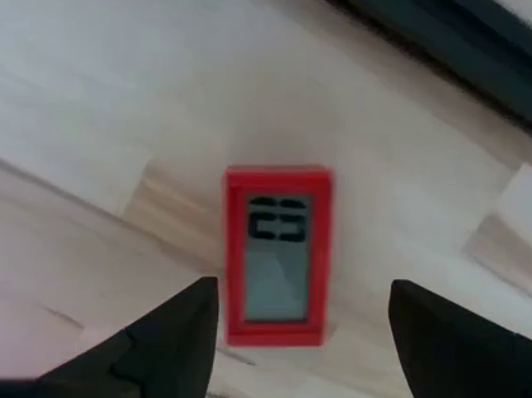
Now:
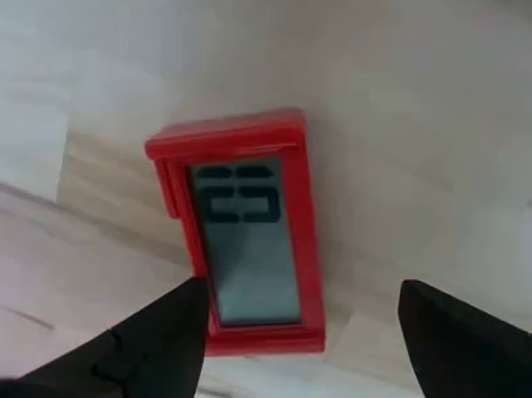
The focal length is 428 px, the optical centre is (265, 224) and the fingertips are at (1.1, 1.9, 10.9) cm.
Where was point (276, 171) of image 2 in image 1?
[308, 205]
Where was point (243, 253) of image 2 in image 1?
[273, 264]
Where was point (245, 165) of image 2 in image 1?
[287, 198]
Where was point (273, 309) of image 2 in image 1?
[286, 312]
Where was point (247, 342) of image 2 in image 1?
[262, 336]
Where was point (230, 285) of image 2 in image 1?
[258, 289]
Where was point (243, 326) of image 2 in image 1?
[260, 323]
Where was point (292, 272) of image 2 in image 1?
[305, 281]
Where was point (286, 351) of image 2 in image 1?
[291, 345]
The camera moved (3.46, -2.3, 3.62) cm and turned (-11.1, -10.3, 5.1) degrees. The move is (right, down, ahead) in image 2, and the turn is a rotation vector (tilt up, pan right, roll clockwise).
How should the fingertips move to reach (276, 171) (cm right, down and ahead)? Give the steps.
Same point in image 1: (308, 205)
Lens distortion: small
With the camera's turn undone = (308, 205) rotated by (11.1, 10.3, -5.1) degrees = (385, 110)
Parallax in x = 385 - 276 = 109 px
Pixels from centre = 385 - 265 = 120 px
Depth = (focal length * move right - pixels from centre * move ahead) / parallax = (428 * 3.46 - 120 * 3.62) / 109 = (1480.88 - 434.4) / 109 = 1046.48 / 109 = 9.6 cm
Right of the camera = (x - centre x) * depth / focal length = (276 - 265) * 9.6 / 428 = 0.2 cm
Down from the camera = (y - centre y) * depth / focal length = (171 - 224) * 9.6 / 428 = -1.2 cm
Offset = (right, down, depth) - fingertips = (0.2, -1.2, 9.6) - (1.1, 1.9, 10.9) = (-0.9, -3.1, -1.3) cm
Would the fingertips close on that exact spot? no
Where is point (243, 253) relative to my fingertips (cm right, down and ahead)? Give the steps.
Same point in image 1: (273, 264)
Lens distortion: small
With the camera's turn undone = (273, 264) rotated by (11.1, 10.3, -5.1) degrees = (351, 176)
Parallax in x = 351 - 243 = 108 px
Pixels from centre = 351 - 265 = 86 px
Depth = (focal length * move right - pixels from centre * move ahead) / parallax = (428 * 3.46 - 86 * 3.62) / 108 = (1480.88 - 311.32) / 108 = 1169.56 / 108 = 10.8 cm
Right of the camera = (x - centre x) * depth / focal length = (243 - 265) * 10.8 / 428 = -0.6 cm
Down from the camera = (y - centre y) * depth / focal length = (253 - 224) * 10.8 / 428 = 0.7 cm
Offset = (right, down, depth) - fingertips = (-0.6, 0.7, 10.8) - (1.1, 1.9, 10.9) = (-1.7, -1.2, -0.1) cm
Would the fingertips close on that exact spot? maybe
